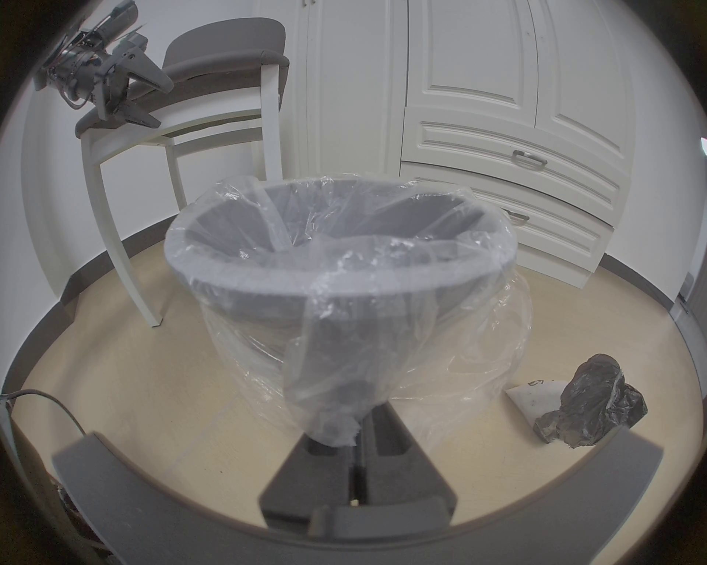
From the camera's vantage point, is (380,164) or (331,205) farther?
(380,164)

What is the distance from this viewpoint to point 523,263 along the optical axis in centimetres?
54.5

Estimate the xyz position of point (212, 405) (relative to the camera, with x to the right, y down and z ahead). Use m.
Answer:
(-0.201, 0.175, 0.203)

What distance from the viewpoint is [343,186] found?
202 mm

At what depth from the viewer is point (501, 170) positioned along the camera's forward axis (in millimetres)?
429

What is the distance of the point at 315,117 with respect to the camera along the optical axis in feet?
1.97

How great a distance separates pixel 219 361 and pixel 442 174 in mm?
751

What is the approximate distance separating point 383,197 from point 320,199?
0.07 m

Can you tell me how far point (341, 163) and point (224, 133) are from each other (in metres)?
0.43

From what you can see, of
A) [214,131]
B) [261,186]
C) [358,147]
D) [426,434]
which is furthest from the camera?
[358,147]

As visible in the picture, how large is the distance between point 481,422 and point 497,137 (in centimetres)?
68.3

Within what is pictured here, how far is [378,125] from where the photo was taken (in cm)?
53.2

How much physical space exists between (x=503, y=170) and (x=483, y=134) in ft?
0.40

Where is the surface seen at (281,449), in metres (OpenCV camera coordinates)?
(-0.087, 0.199, 0.174)

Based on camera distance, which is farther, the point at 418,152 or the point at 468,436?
the point at 418,152

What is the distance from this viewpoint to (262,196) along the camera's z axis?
0.16 meters

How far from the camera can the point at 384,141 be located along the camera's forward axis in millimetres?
558

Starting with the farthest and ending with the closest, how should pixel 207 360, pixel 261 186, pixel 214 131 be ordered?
pixel 214 131 > pixel 207 360 > pixel 261 186

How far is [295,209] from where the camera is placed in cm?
19.6

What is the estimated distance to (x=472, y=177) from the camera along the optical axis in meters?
0.49

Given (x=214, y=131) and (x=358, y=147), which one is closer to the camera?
(x=214, y=131)

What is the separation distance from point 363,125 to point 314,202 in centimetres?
58.7

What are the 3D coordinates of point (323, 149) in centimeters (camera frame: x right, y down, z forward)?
(-12.4, -53.5, 67.0)
